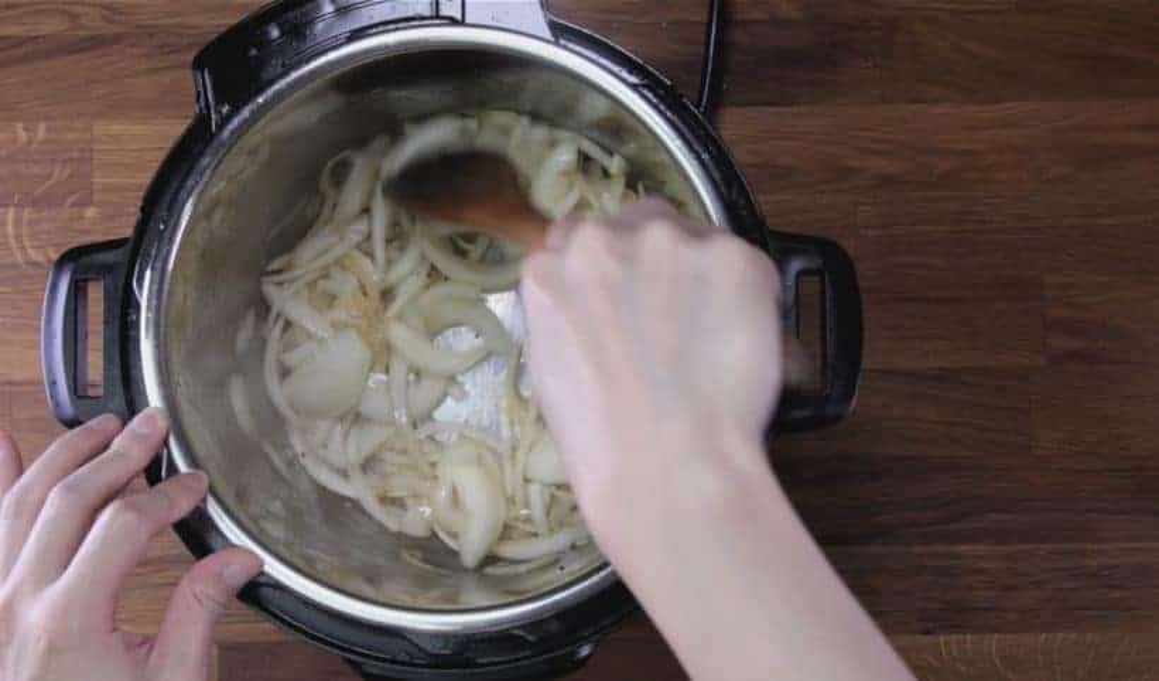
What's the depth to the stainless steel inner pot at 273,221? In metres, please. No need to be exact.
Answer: 0.72 metres.
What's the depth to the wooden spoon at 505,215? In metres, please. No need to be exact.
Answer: 0.70 metres.
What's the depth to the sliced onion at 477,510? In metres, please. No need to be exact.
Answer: 0.71 metres.
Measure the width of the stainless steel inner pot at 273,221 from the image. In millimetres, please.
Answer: 225 millimetres.
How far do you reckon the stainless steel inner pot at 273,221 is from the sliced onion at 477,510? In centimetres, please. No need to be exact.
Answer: 15 centimetres.
